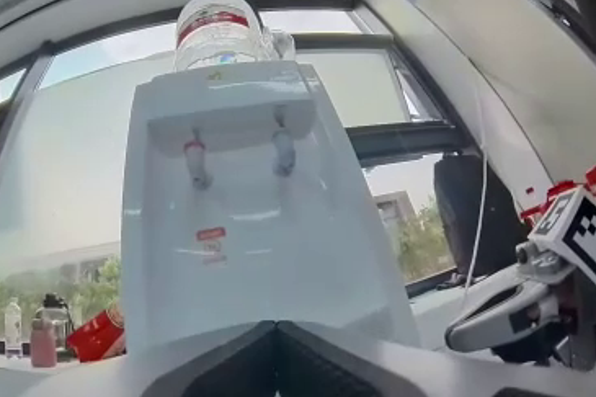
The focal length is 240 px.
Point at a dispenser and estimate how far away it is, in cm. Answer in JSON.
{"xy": [240, 229], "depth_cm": 27.2}
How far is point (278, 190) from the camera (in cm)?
29.7
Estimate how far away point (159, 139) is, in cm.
30.4
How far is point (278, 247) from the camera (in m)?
0.264
